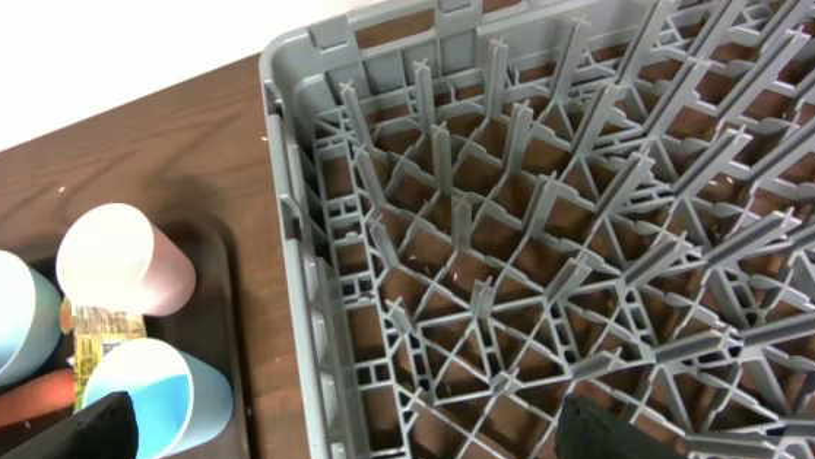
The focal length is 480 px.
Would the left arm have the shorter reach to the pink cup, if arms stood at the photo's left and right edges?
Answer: yes
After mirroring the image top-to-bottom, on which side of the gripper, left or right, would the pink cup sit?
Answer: left
